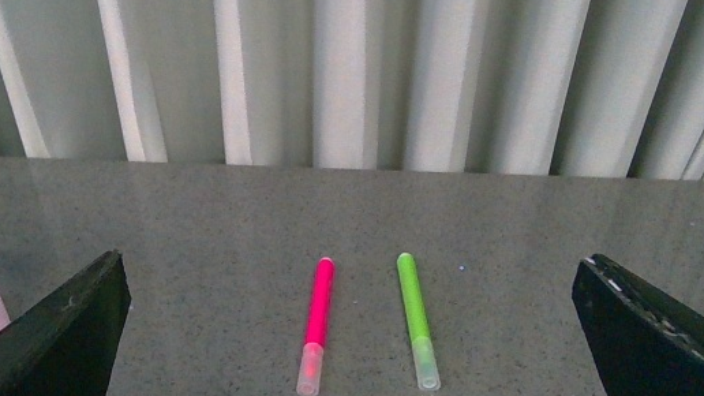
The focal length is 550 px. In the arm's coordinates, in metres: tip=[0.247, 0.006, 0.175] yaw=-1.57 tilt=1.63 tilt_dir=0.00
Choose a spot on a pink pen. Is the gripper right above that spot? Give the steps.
Pink pen: pixel (319, 305)
Going straight down, the gripper lands: below the picture
Error right in the picture ≈ 0.002 m
Error up in the picture ≈ 0.256 m
Picture right, in the arm's axes = (cos(yaw), sin(yaw)) = (cos(-1.57), sin(-1.57)) = (0.001, -1.000)
Picture up, in the arm's axes = (-sin(yaw), cos(yaw)) = (1.000, 0.001)
Move = error right × picture right + error up × picture up = 0.002 × (0.001, -1.000) + 0.256 × (1.000, 0.001) = (0.256, -0.002) m
Target = tip + move = (0.247, 0.006) + (0.256, -0.002) = (0.503, 0.004) m
Length of the move = √(0.256² + (-0.002)²) = 0.256 m
Lined up (within 0.02 m)? 0.256 ≥ 0.02, so no
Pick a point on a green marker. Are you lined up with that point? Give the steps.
Green marker: pixel (416, 321)
Going straight down, the gripper lands: below the picture
Error right in the picture ≈ 0.077 m
Error up in the picture ≈ 0.239 m
Picture right, in the arm's axes = (cos(yaw), sin(yaw)) = (cos(-1.57), sin(-1.57)) = (0.001, -1.000)
Picture up, in the arm's axes = (-sin(yaw), cos(yaw)) = (1.000, 0.001)
Move = error right × picture right + error up × picture up = 0.077 × (0.001, -1.000) + 0.239 × (1.000, 0.001) = (0.239, -0.077) m
Target = tip + move = (0.247, 0.006) + (0.239, -0.077) = (0.486, -0.071) m
Length of the move = √(0.239² + (-0.077)²) = 0.251 m
Lined up (within 0.02 m)? 0.251 ≥ 0.02, so no
